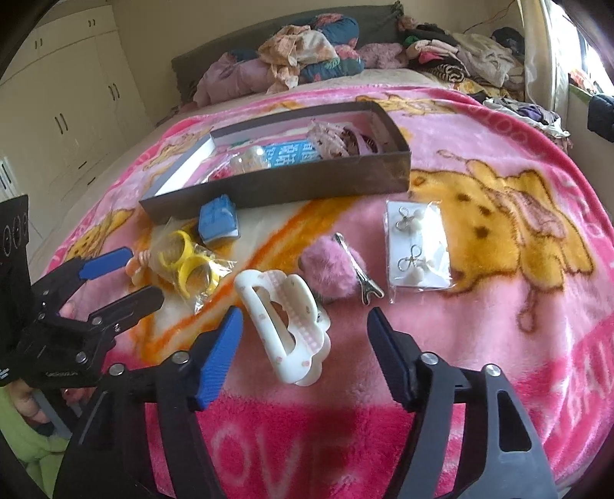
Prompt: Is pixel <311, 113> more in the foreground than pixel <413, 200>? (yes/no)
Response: no

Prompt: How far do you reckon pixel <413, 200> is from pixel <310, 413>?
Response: It's about 0.173 meters.

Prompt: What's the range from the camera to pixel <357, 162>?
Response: It's roughly 0.179 meters from the lens.

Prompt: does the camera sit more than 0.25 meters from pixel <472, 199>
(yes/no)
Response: no

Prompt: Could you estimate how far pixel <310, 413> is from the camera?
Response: Maybe 0.102 meters.

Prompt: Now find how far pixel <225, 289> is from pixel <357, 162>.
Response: Best guess: 0.144 meters.

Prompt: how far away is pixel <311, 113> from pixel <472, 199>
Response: 0.293 meters

